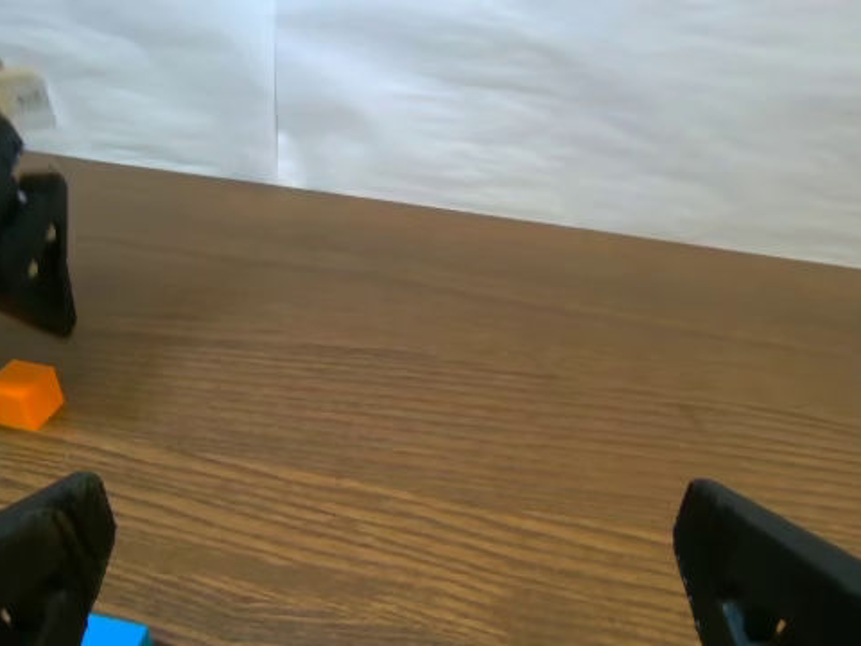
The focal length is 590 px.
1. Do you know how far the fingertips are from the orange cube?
11.6 inches
